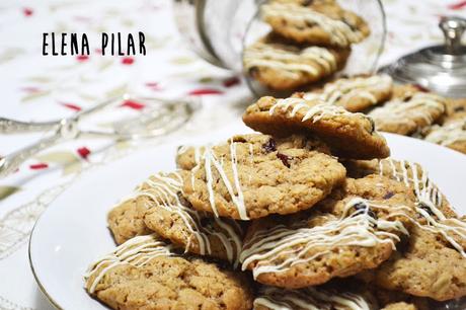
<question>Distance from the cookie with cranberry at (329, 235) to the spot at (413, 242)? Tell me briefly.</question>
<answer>Around 0.039 metres, point to point.</answer>
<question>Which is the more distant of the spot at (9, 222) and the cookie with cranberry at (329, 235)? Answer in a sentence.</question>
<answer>It would be the spot at (9, 222).</answer>
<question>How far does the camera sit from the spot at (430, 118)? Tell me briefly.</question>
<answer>Maybe 0.491 metres.</answer>
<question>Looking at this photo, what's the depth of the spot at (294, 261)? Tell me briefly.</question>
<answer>Depth: 0.347 metres.</answer>
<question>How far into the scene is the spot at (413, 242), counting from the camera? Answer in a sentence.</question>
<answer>It's 0.370 metres away.</answer>
